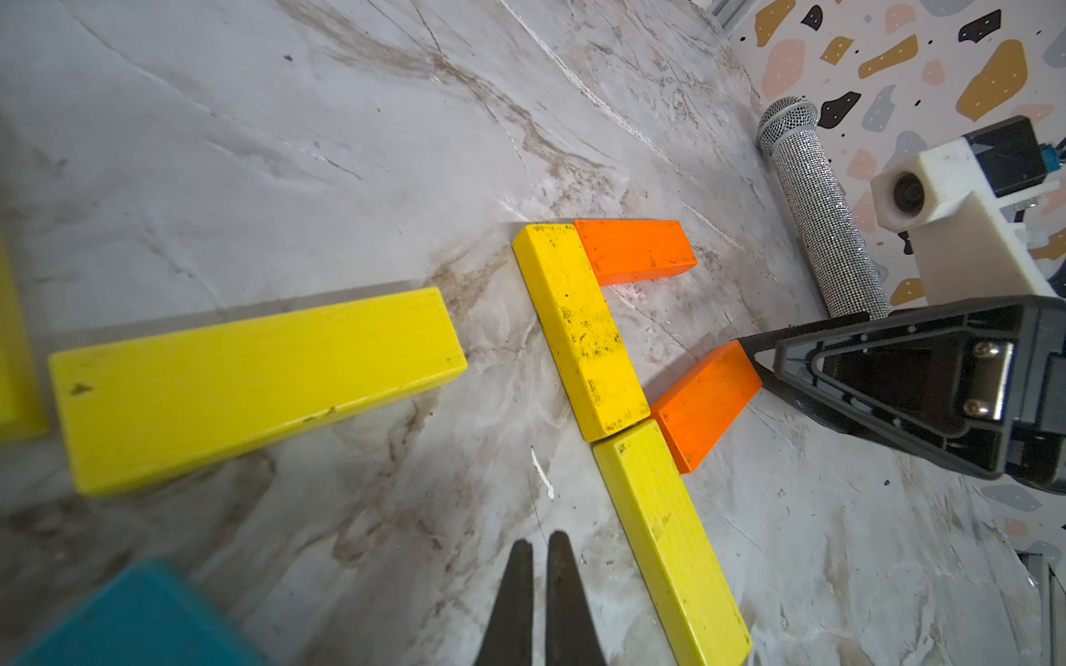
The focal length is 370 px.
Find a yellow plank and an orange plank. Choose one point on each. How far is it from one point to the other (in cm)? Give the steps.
Yellow plank: at (172, 403), depth ~ 8.4 cm
Orange plank: at (634, 251), depth ~ 19.4 cm
Gap across the image ~ 14.8 cm
Depth gap = 19.4 - 8.4 = 11.0 cm
Distance = sqrt(gap across the image**2 + depth gap**2) = sqrt(14.8**2 + 11.0**2) = 18.4 cm
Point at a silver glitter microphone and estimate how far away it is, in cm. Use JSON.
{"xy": [845, 273], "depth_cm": 31.5}
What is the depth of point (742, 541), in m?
0.182
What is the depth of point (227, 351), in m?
0.093
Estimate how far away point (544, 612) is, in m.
0.123
